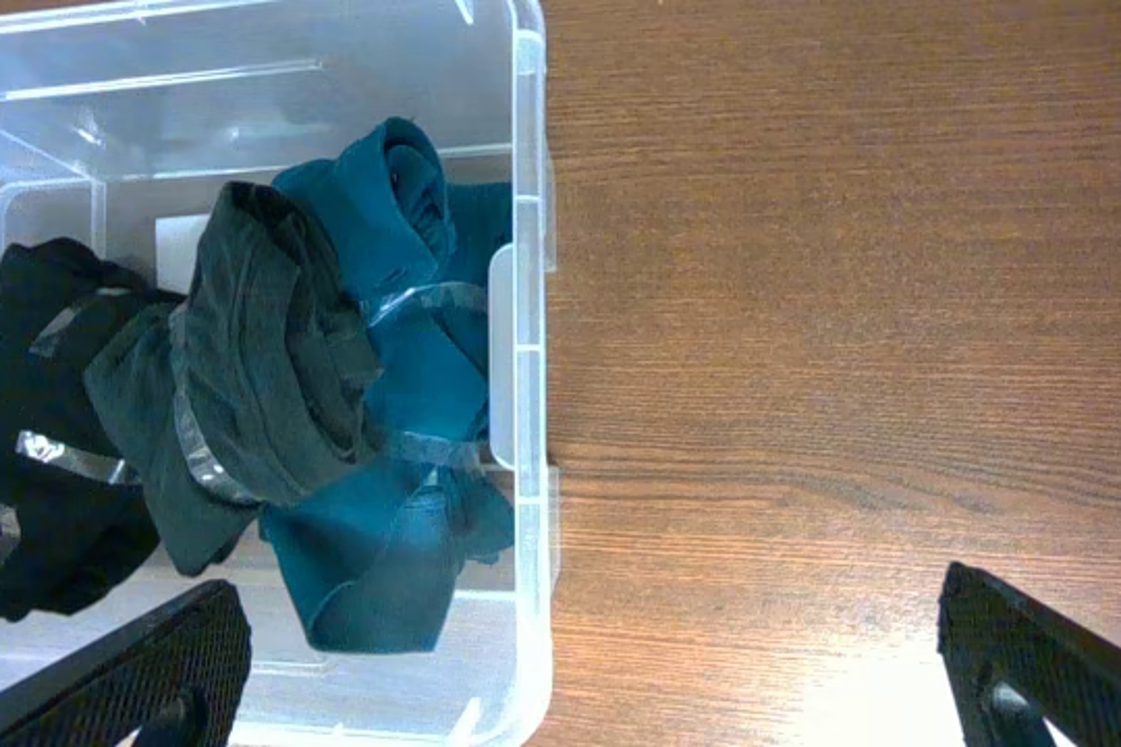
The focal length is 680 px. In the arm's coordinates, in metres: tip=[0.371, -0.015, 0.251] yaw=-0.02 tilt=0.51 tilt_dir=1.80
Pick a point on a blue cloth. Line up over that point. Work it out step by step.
Blue cloth: at (374, 542)
Going straight down, the gripper lands at: (636, 471)
Error right in the picture ≈ -0.111 m
Error up in the picture ≈ -0.026 m
Picture right, in the arm's axes = (cos(yaw), sin(yaw)) = (cos(-0.02), sin(-0.02)) = (1.000, -0.020)
Picture up, in the arm's axes = (-sin(yaw), cos(yaw)) = (0.020, 1.000)
Move = error right × picture right + error up × picture up = -0.111 × (1.000, -0.020) + (-0.026) × (0.020, 1.000) = (-0.112, -0.024) m
New position = tip + move = (0.371, -0.015) + (-0.112, -0.024) = (0.259, -0.039) m
Length of the move = √((-0.112)² + (-0.024)²) = 0.115 m
Already lined up (within 0.02 m)? 0.115 ≥ 0.02, so no
